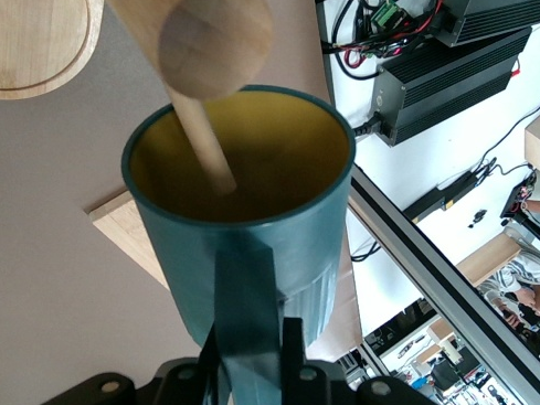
Query: Which is at a greater distance from the camera, the spot at <27, 156> or the peg at <203, 141>?
Result: spot at <27, 156>
Query: distance from camera to the spot at <133, 142>? In inches, please. Digits only.
Result: 6.1
Query: what is distance between the spot at <369, 307> and the peg at <203, 141>
In inches, please. Digits only.
Result: 53.3
Query: What's the camera-distance offset of the spot at <317, 347> beyond the spot at <270, 326>? In inches, please. Digits only.
Result: 49.7
